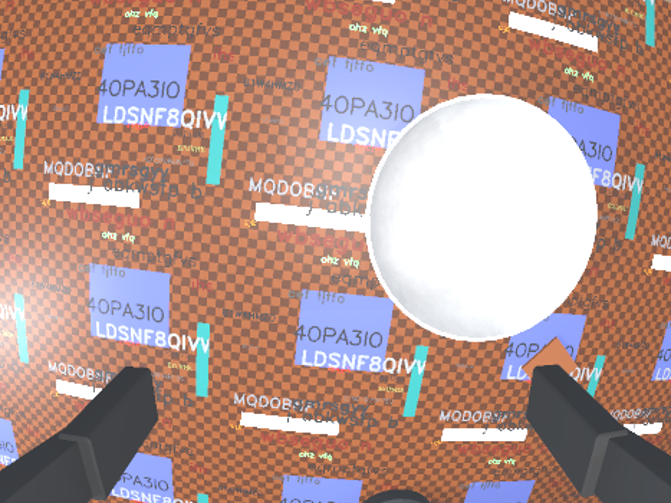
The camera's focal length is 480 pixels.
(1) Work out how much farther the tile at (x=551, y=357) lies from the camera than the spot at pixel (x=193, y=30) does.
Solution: ~6.5 centimetres.
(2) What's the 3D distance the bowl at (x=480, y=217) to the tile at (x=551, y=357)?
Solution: ~16.2 centimetres.
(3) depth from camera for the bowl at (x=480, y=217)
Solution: ~40.2 centimetres.
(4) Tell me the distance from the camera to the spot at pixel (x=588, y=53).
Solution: ~37.9 centimetres.
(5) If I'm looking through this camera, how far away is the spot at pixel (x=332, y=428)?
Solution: ~44.0 centimetres.
